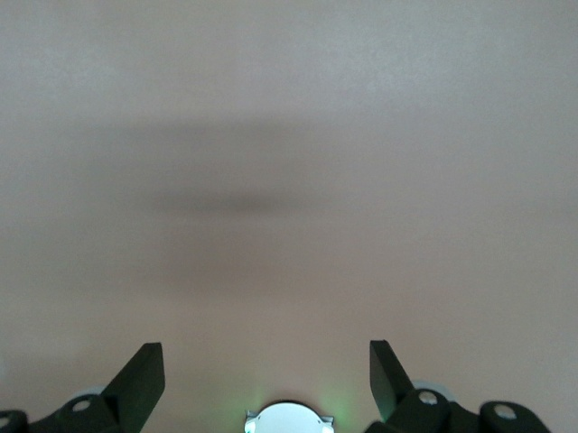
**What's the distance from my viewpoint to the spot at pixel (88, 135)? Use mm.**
The range from the camera to the spot at pixel (88, 135) is 566 millimetres.

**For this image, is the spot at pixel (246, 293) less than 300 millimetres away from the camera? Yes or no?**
no

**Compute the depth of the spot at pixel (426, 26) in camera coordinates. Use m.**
From the lens, the spot at pixel (426, 26) is about 0.479 metres away.

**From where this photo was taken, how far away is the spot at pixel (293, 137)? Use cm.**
In camera coordinates, the spot at pixel (293, 137) has a depth of 54.5 centimetres.

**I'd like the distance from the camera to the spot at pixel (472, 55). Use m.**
From the lens, the spot at pixel (472, 55) is about 0.487 metres away.

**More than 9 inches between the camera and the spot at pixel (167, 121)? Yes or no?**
yes

